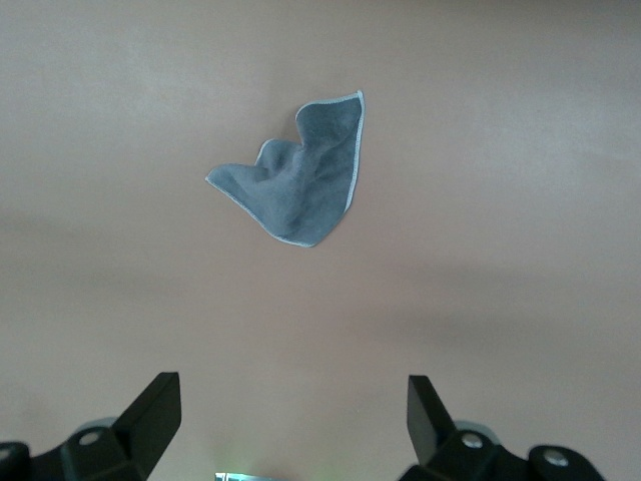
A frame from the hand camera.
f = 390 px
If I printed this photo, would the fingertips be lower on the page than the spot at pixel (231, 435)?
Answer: no
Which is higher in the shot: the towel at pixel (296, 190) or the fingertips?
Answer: the towel at pixel (296, 190)
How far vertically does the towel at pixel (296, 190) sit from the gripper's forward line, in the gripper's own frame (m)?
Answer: 0.086 m up
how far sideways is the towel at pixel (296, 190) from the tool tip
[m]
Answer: 0.022 m to the left
